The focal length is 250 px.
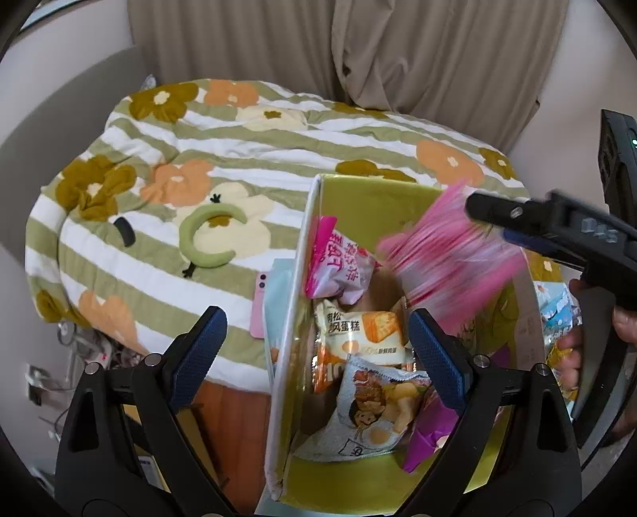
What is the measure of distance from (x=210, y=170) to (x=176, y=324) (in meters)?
0.455

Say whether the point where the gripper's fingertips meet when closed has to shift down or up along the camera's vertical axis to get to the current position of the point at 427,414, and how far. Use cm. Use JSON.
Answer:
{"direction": "down", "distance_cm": 10.8}

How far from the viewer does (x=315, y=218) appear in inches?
9.80

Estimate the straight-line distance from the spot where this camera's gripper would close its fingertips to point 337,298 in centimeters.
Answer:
12.8

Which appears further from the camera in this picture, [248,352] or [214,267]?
[214,267]

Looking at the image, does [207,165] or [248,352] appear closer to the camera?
[248,352]

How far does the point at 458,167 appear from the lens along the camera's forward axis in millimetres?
761

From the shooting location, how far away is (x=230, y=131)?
0.723m

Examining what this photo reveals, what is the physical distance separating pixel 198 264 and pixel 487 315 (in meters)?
0.545

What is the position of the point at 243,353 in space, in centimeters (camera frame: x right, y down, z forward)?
(-14.3, 21.4, 42.8)

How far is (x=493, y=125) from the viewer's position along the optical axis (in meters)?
0.983

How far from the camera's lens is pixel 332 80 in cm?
97.5

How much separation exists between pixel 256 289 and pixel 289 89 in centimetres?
101.5

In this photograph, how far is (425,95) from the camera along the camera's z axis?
3.213 ft

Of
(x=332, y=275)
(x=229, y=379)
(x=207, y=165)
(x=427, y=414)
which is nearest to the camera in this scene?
(x=427, y=414)

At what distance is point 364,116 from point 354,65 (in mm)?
231

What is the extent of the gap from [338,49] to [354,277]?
96.3 cm

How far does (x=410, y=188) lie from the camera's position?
258mm

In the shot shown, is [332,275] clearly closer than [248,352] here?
Yes

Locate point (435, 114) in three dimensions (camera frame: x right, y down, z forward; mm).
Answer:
(615, -670, 1047)

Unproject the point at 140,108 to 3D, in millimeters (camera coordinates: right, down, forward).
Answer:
(-645, -490, 618)

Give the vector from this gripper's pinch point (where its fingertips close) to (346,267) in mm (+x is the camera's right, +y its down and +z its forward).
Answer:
(29, -11, 111)

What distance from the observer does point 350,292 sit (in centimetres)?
25.6

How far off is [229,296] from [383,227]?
0.344 meters

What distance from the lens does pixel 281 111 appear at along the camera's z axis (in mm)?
810

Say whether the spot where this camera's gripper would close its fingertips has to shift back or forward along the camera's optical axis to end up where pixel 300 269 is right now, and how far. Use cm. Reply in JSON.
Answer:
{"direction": "forward", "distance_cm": 5.9}

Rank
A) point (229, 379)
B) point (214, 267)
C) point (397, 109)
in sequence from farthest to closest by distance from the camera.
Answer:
point (397, 109)
point (214, 267)
point (229, 379)
